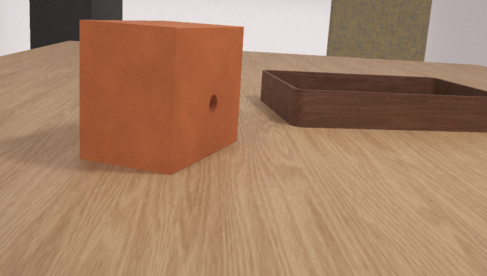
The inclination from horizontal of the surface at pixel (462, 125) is 90 deg.
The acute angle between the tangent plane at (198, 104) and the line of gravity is 0 deg.
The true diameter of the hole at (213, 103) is 13 millimeters.
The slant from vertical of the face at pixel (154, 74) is 0 deg.
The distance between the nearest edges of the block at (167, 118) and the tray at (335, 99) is 90 millimeters.
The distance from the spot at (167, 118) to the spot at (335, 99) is 218 millimeters.
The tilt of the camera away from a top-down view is 77 deg.
